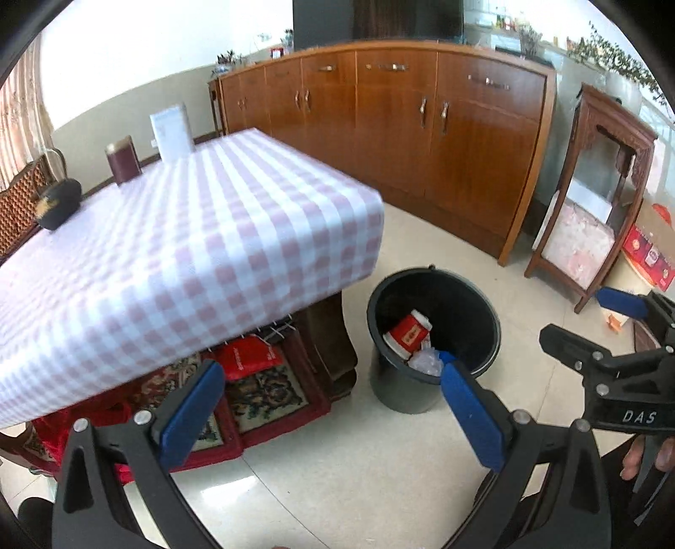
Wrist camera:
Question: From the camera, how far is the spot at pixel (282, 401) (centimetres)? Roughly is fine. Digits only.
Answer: 44

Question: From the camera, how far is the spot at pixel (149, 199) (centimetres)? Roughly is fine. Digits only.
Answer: 29

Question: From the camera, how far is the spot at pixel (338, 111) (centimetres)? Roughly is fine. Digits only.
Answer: 101

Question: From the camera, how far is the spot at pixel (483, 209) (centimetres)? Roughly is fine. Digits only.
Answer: 79

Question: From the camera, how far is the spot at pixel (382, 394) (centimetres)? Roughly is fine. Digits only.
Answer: 49

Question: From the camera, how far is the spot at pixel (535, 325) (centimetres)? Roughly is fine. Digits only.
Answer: 64

